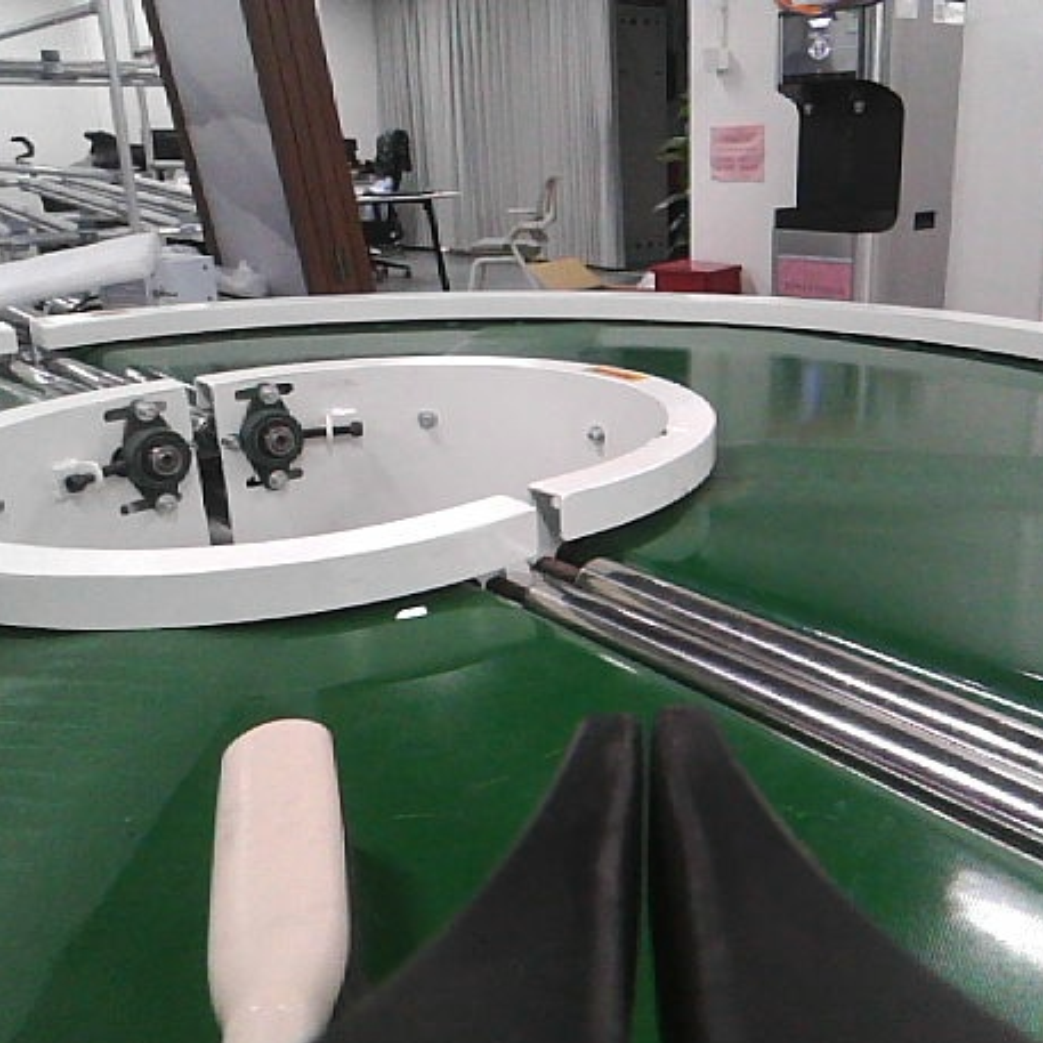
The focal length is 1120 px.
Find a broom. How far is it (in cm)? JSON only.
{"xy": [277, 891], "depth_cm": 32.2}
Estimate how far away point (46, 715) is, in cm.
53.7
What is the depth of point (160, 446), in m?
1.026
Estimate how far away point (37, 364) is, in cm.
139.3
